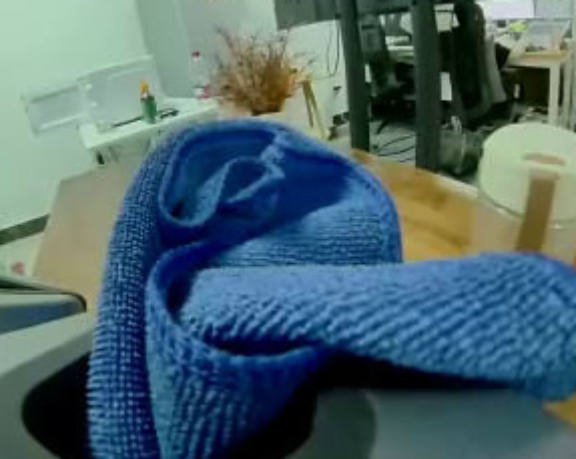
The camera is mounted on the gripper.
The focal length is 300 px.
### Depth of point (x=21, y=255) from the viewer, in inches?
59.6 inches.

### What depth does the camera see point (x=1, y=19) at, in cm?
It's about 99.4 centimetres away.

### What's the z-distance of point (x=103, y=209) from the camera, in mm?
That's 486 millimetres.

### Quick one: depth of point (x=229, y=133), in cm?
It's 9.3 centimetres away.

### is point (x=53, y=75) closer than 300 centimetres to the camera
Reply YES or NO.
YES

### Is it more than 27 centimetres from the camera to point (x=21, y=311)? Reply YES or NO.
NO

